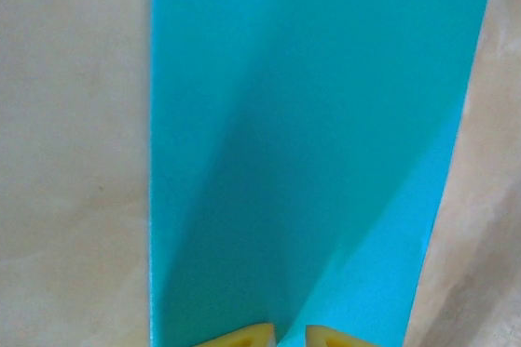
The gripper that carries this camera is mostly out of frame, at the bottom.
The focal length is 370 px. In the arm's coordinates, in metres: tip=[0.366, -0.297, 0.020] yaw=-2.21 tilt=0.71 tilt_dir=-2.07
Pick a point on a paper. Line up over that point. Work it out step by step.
Paper: at (301, 150)
Going straight down, the gripper lands at: (283, 337)
Gap right in the image ≈ 0.004 m
Gap up in the image ≈ 0.049 m
Image right, in the arm's axes = (cos(yaw), sin(yaw)) = (cos(-2.21), sin(-2.21)) = (-0.597, -0.803)
Image up, in the arm's axes = (-sin(yaw), cos(yaw)) = (0.803, -0.597)
Move = gap right · image right + gap up · image up = 0.004 · (-0.597, -0.803) + 0.049 · (0.803, -0.597) = (0.037, -0.032) m
New position = tip + move = (0.366, -0.297) + (0.037, -0.032) = (0.403, -0.329) m
Length of the move = √(0.037² + (-0.032)²) = 0.049 m
Already lined up (within 0.02 m)? 0.049 ≥ 0.02, so no
